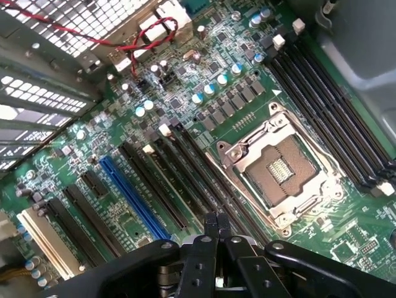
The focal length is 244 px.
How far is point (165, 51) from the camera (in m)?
0.211
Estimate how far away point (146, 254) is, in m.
0.095
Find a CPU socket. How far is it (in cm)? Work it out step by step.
Pixel: (282, 171)
Endpoints: (248, 197), (313, 140)
Apparent span = sqrt((313 - 248)^2 + (197 - 140)^2) = 86 px
Actual span ≈ 7.4 cm
Depth = focal length * actual span / apparent span = 244 * 7.4 / 86 = 21.0 cm
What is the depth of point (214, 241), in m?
0.110
